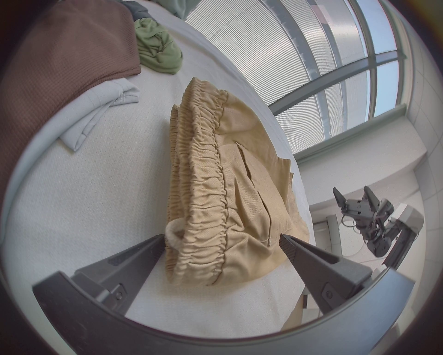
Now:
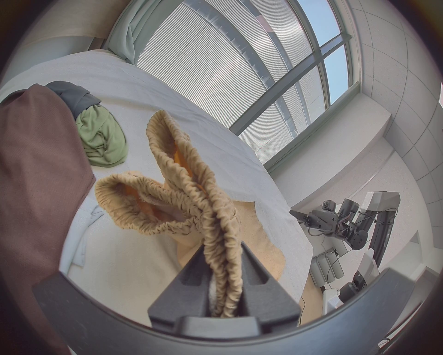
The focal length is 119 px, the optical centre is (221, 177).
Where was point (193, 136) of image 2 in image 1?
[238, 94]
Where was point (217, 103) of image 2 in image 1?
[258, 80]
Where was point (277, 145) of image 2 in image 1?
[307, 140]
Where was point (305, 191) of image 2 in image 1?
[323, 195]
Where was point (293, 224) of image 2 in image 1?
[308, 220]
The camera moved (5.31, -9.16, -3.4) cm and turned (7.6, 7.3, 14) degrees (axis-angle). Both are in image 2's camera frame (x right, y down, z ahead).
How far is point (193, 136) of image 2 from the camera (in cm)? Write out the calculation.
In image 1: (238, 94)
Lens distortion: too large to triangulate
Estimated depth ≈ 46.8 cm
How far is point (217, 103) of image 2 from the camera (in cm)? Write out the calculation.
In image 1: (258, 80)
Lens distortion: too large to triangulate
Estimated depth ≈ 115.7 cm
